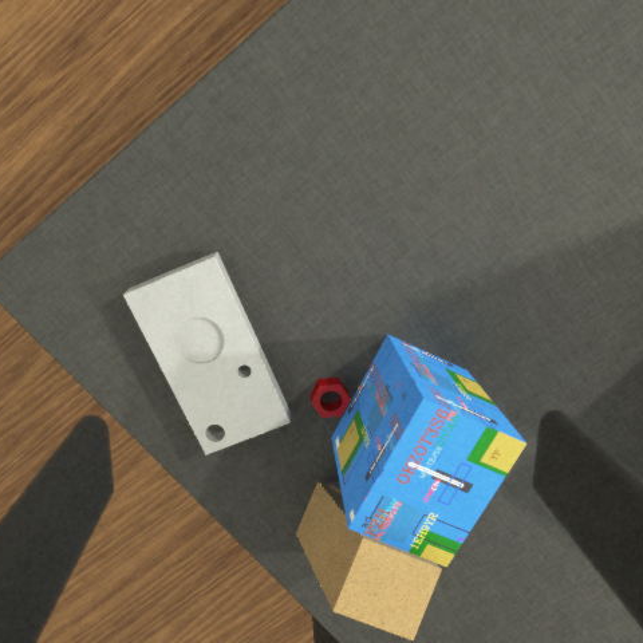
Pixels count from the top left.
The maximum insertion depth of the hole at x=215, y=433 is 0.016 m.
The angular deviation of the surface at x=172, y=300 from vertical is 90 deg.
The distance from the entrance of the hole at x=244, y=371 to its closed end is 0.014 m.
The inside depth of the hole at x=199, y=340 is 0.003 m.
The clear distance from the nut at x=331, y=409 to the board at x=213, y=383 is 0.019 m.
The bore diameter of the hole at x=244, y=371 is 0.010 m.
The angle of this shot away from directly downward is 18 deg.
